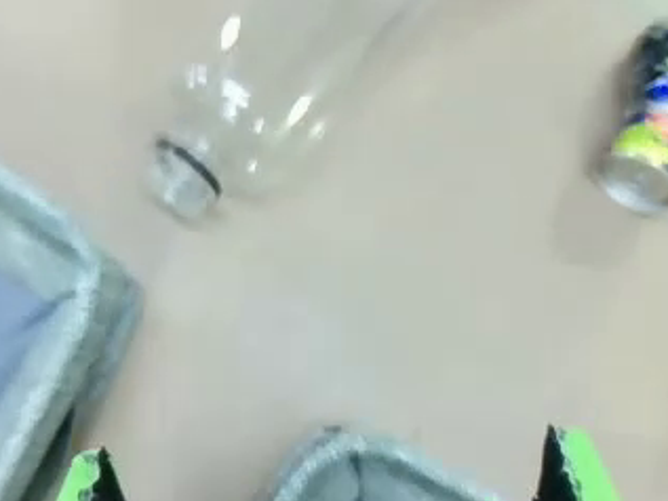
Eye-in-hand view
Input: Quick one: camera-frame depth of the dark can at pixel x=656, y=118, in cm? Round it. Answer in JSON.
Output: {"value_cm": 41}
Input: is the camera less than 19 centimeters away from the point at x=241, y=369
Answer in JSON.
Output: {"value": false}
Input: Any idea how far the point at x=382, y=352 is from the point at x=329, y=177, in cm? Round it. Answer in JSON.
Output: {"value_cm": 10}
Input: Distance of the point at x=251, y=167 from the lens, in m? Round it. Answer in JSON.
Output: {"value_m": 0.41}
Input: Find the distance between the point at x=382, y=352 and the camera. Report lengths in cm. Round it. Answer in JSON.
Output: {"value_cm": 40}
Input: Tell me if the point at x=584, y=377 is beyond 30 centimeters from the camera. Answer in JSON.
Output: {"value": true}
